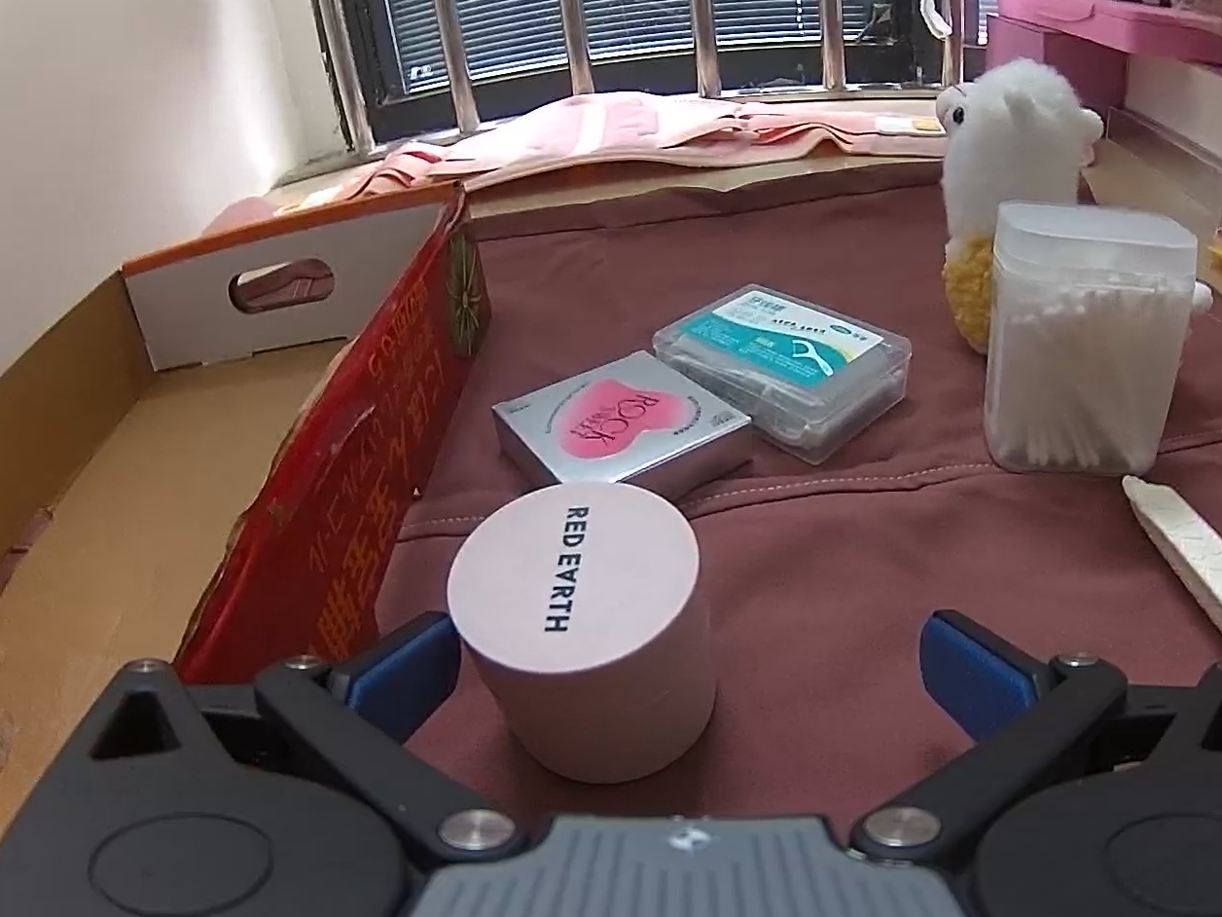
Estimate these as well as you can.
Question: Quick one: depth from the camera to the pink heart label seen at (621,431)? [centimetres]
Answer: 23.7 centimetres.

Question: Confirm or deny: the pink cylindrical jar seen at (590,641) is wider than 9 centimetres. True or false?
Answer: false

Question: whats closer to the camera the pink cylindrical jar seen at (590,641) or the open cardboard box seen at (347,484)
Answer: Should be the pink cylindrical jar.

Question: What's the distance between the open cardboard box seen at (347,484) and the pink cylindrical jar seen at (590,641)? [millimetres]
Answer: approx 91 millimetres

